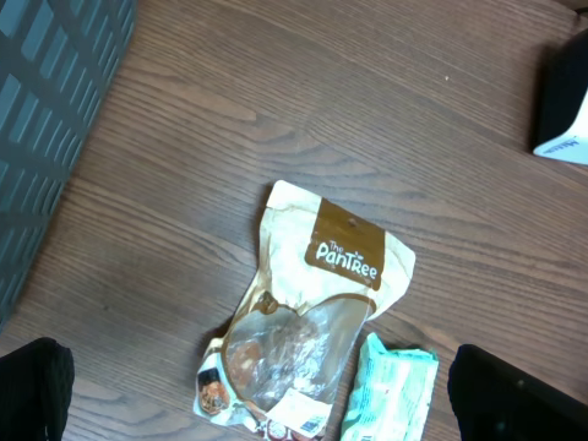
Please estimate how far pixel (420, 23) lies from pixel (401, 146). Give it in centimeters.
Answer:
Approx. 13.0 centimeters.
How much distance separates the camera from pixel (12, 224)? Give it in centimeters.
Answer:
Approx. 23.8 centimeters.
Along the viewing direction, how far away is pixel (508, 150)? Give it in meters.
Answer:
Approx. 0.435 meters.
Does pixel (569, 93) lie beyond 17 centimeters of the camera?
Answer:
Yes.
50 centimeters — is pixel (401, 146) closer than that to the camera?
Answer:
Yes.
